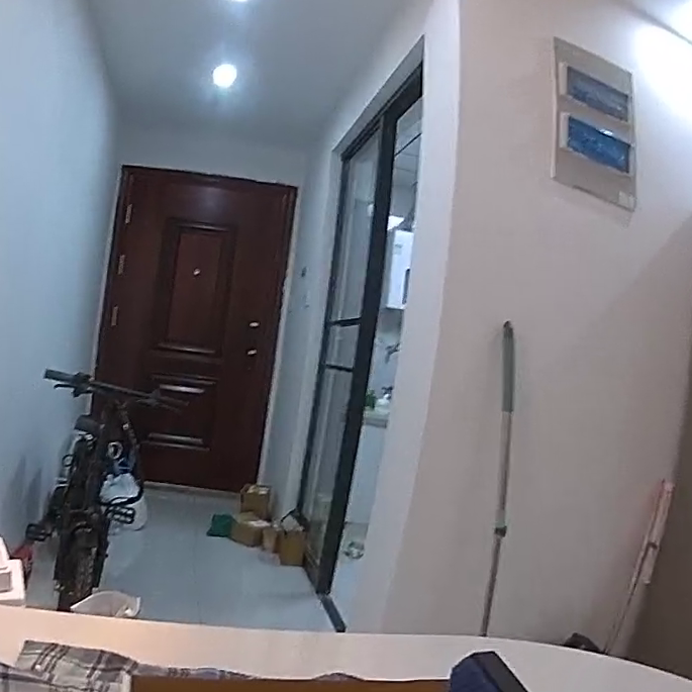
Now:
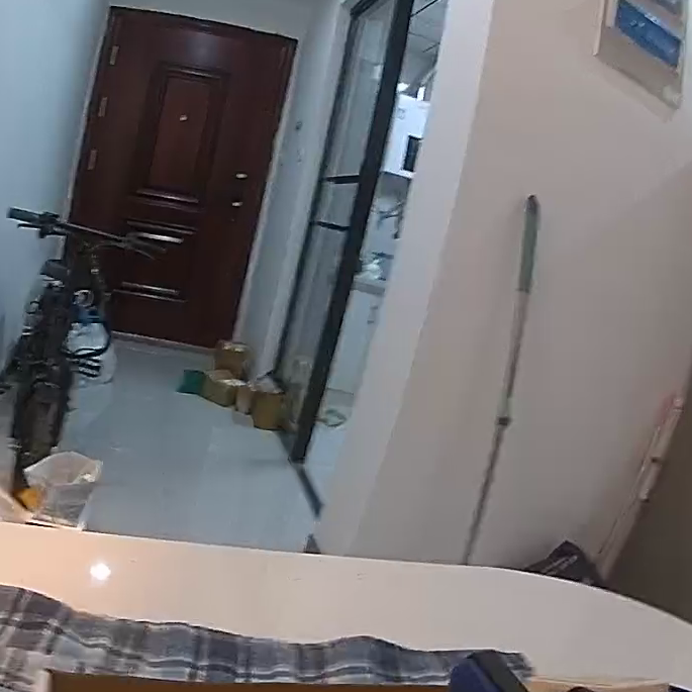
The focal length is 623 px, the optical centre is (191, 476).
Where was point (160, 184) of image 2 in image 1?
[178, 337]
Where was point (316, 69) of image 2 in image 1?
[315, 215]
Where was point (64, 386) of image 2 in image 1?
[101, 532]
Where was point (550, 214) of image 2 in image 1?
[525, 337]
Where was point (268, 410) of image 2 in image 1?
[293, 547]
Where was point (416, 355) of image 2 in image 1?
[416, 481]
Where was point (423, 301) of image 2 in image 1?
[418, 432]
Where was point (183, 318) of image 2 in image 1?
[208, 465]
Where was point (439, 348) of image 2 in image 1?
[436, 472]
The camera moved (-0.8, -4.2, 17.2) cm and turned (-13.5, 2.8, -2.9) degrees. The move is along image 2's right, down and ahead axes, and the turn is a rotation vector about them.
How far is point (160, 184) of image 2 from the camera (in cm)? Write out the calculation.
Match in image 1: (178, 337)
Lens distortion: too large to triangulate
Estimated depth: about 358.3 cm
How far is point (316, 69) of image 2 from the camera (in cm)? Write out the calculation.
Match in image 1: (315, 215)
Lens distortion: too large to triangulate
Estimated depth: about 278.6 cm
